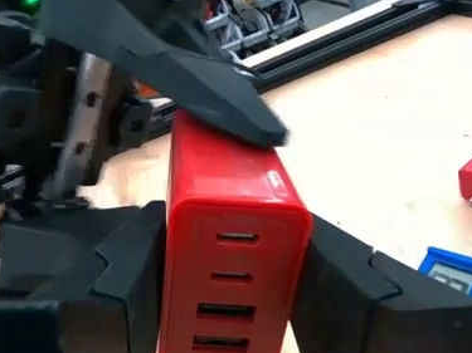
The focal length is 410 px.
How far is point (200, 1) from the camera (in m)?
0.146
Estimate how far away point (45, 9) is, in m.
0.114
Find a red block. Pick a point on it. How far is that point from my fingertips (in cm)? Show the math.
Where the fingertips would meet: at (217, 216), depth ≈ 10.9 cm
Red block: at (239, 215), depth ≈ 7.9 cm
Ahead = object depth − fingertip depth = 7.9 − 10.9 = -3.0 cm
Right of the fingertips ≈ 0.1 cm
Down from the fingertips ≈ -0.5 cm
Distance = √(ahead² + right² + down²) = √((-3.0)² + 0.1² + (-0.5)²) = 3.0 cm
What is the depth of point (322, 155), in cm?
39.9
